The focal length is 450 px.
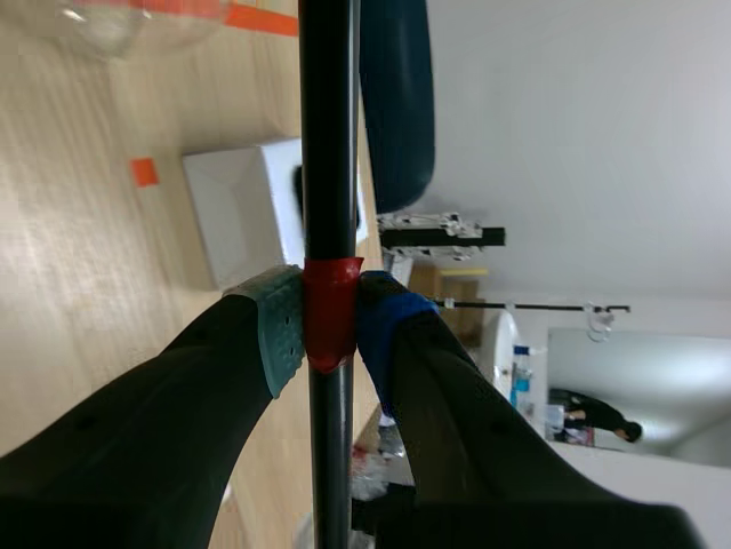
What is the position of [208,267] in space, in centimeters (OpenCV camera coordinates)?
(-13.8, -0.4, 37.4)

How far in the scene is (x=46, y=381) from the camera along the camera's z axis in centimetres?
25.8

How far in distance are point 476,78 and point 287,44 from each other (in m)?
1.162

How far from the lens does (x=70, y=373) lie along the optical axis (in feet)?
0.888

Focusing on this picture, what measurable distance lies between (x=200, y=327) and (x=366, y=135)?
609mm

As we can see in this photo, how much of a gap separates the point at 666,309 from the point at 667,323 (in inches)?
3.03

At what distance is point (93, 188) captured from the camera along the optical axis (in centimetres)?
28.0

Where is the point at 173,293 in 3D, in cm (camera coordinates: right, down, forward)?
(-15.4, 1.6, 34.2)

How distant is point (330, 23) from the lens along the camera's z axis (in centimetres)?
9.5

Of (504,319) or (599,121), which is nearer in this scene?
(599,121)

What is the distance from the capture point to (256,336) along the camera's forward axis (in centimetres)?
9.7

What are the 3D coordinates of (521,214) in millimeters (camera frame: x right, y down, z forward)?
(676, -262, 2032)

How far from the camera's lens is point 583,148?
162.1 cm

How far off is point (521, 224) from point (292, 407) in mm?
1816

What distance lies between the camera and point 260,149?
313 mm

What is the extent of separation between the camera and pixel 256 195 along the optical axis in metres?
0.329

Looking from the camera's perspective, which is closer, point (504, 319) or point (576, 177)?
point (576, 177)

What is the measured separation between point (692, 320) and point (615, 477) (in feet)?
3.061

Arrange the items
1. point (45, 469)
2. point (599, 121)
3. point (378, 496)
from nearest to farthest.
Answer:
point (45, 469)
point (599, 121)
point (378, 496)

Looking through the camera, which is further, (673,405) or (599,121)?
(673,405)

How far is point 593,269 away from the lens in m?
2.307

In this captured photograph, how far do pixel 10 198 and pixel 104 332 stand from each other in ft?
0.318

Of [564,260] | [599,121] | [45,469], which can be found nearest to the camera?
[45,469]
